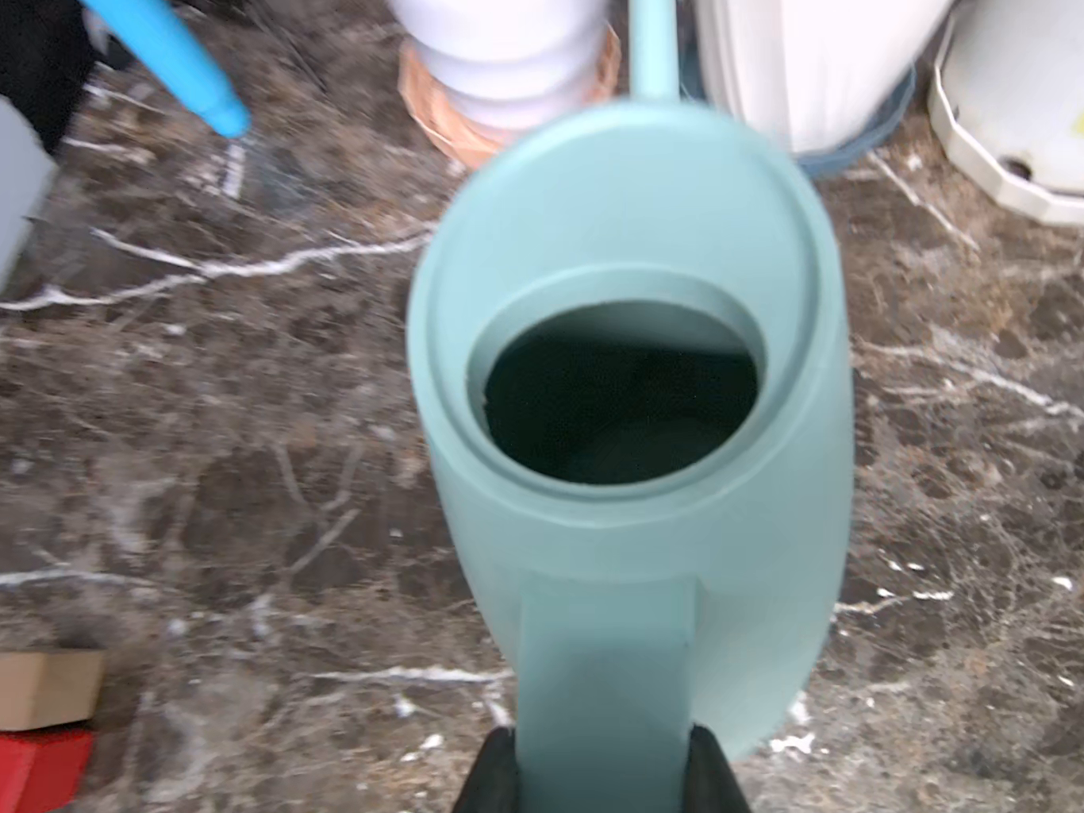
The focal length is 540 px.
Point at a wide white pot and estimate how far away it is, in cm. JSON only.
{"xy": [511, 44], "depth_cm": 25.5}
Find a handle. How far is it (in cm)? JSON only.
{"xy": [606, 692], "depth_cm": 8.0}
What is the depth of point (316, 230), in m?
0.329
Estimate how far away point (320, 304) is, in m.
0.314
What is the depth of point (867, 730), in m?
0.233
